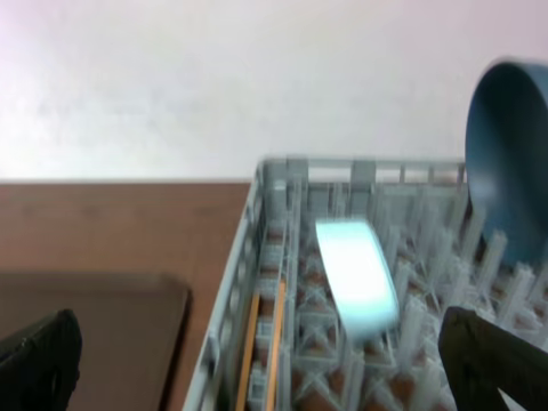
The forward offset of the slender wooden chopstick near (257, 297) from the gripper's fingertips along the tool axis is 26.2 centimetres.
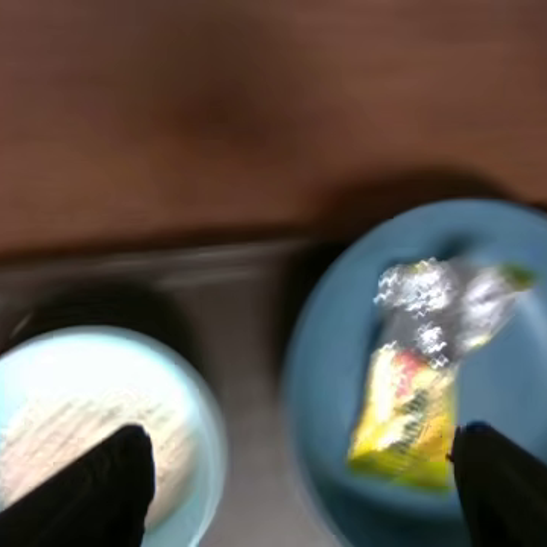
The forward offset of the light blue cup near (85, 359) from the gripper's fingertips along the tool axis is 14.0 centimetres.
